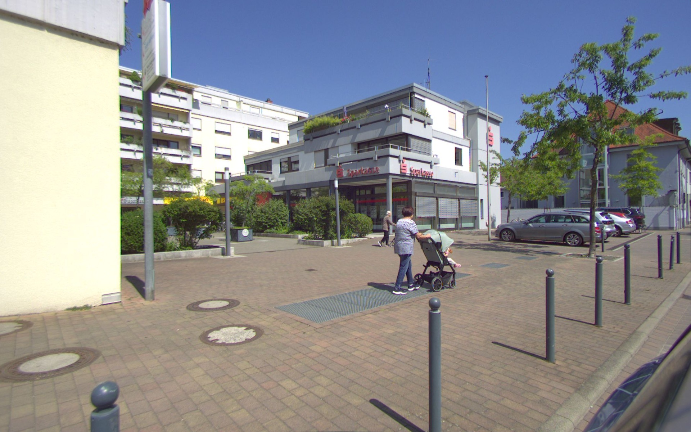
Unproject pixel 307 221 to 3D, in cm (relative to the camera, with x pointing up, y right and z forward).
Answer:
(-61, -217, 2331)

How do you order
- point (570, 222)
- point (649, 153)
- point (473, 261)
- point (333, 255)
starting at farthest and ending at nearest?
1. point (649, 153)
2. point (570, 222)
3. point (333, 255)
4. point (473, 261)

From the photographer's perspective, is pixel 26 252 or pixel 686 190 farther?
pixel 686 190

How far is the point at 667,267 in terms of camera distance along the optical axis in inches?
376

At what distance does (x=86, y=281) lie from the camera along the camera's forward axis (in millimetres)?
5285

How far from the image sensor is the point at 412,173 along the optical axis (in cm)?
2215

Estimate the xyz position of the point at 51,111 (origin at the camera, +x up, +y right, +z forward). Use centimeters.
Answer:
(136, -408, 504)

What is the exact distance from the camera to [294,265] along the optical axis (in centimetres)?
966

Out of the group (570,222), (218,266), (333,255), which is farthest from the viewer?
(570,222)

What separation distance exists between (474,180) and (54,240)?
27263mm

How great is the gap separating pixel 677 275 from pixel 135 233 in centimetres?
1467

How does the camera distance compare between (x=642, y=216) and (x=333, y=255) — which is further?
(x=642, y=216)

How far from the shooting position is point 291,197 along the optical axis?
31320mm

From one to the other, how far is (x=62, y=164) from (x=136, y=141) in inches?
1247

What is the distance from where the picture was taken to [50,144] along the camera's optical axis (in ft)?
16.6

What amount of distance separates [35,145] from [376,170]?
57.7 ft

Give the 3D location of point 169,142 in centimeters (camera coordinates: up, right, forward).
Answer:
(681, -1754, 3656)

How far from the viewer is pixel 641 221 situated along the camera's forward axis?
24012mm

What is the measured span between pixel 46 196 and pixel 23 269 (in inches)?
38.8

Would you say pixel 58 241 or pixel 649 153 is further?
pixel 649 153

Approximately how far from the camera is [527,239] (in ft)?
59.2

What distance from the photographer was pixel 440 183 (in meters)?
24.7

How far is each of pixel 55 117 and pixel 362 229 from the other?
14.9 meters
